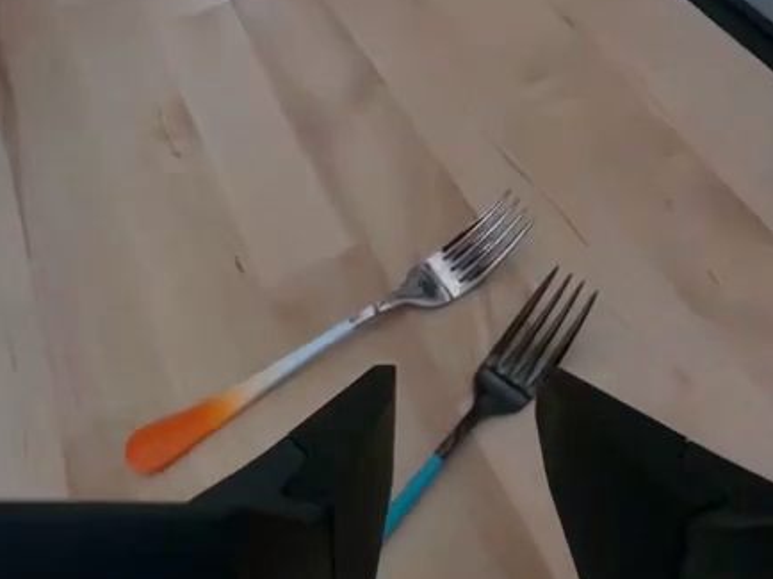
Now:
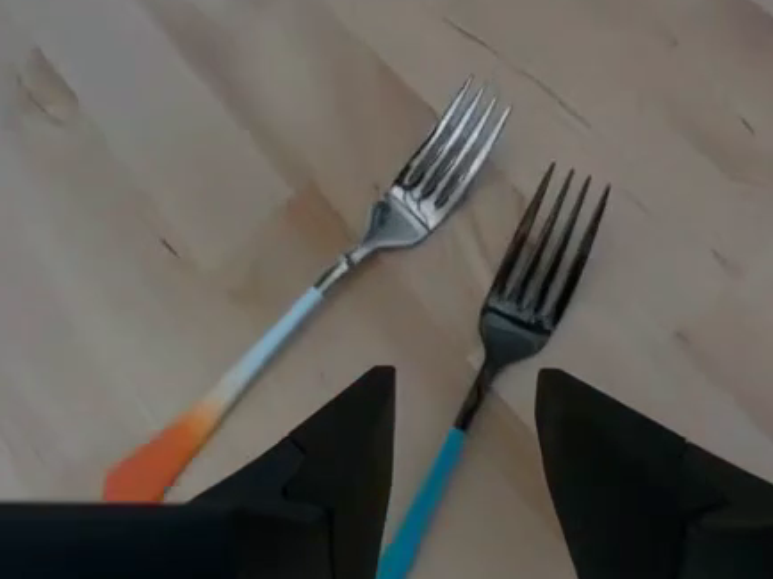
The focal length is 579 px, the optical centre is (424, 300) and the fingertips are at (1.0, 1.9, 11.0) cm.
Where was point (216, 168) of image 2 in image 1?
[294, 214]
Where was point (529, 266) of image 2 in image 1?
[525, 342]
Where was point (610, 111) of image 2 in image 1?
[609, 242]
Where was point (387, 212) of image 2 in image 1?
[421, 276]
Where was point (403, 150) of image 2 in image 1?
[444, 234]
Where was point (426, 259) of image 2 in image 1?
[442, 321]
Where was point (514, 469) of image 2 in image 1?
[475, 504]
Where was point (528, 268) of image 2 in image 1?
[523, 343]
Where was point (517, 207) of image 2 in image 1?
[523, 295]
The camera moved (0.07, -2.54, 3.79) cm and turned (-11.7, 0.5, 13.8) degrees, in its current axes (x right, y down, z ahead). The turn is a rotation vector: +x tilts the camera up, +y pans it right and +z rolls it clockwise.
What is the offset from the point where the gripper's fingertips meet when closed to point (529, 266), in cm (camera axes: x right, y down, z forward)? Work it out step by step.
Match in image 1: (525, 342)
Lens distortion: small
With the camera's turn undone = (525, 342) rotated by (11.7, -0.5, -13.8) degrees = (514, 199)
Disparity in y = 199 - 266 = -67 px
Pixels from centre = 199 - 300 = -101 px
Depth = (focal length * move down - pixels from centre * move ahead) / disparity = (579 * (-2.54) - (-101) * 3.79) / (-67) = (-1470.66 - (-382.79)) / (-67) = -1087.87 / (-67) = 16.2 cm
Right of the camera = (x - centre x) * depth / focal length = (529 - 424) * 16.2 / 579 = 2.9 cm
Down from the camera = (y - centre y) * depth / focal length = (266 - 300) * 16.2 / 579 = -1.0 cm
Offset = (right, down, depth) - fingertips = (2.9, -1.0, 16.2) - (1.0, 1.9, 11.0) = (1.9, -2.9, 5.2) cm
Between the fingers? no
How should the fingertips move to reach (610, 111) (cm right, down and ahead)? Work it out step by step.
Match in image 1: (609, 242)
Lens distortion: small
With the camera's turn undone = (609, 242) rotated by (11.7, -0.5, -13.8) degrees = (578, 75)
Disparity in y = 75 - 111 = -36 px
Pixels from centre = 75 - 300 = -225 px
Depth = (focal length * move down - pixels from centre * move ahead) / disparity = (579 * (-2.54) - (-225) * 3.79) / (-36) = (-1470.66 - (-852.75)) / (-36) = -617.91 / (-36) = 17.2 cm
Right of the camera = (x - centre x) * depth / focal length = (610 - 424) * 17.2 / 579 = 5.5 cm
Down from the camera = (y - centre y) * depth / focal length = (111 - 300) * 17.2 / 579 = -5.6 cm
Offset = (right, down, depth) - fingertips = (5.5, -5.6, 17.2) - (1.0, 1.9, 11.0) = (4.5, -7.5, 6.2) cm
Between the fingers? no
